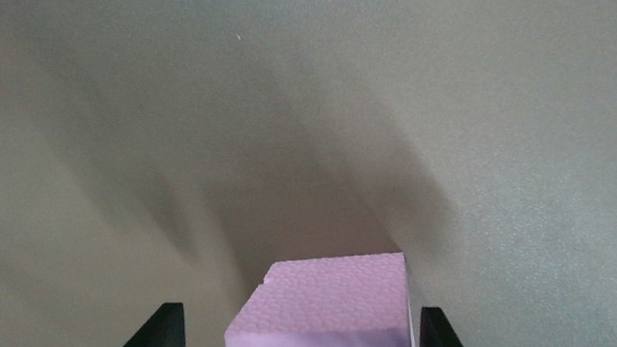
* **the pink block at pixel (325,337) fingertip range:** 0.042 m
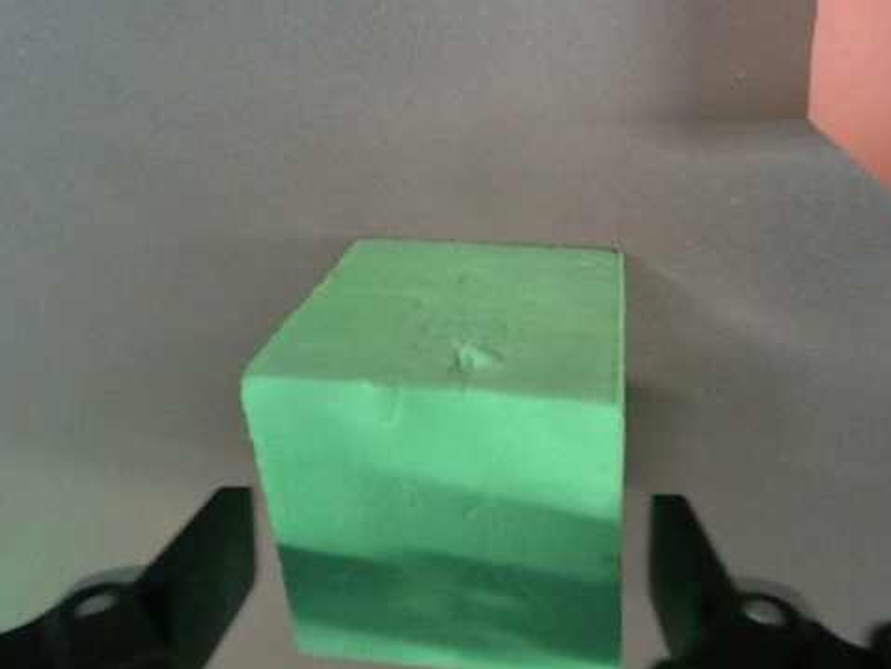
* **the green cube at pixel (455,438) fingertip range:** 0.067 m
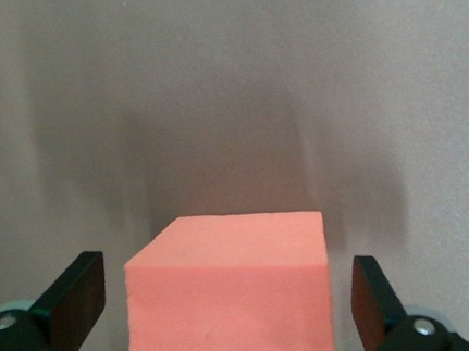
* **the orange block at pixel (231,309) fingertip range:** 0.049 m
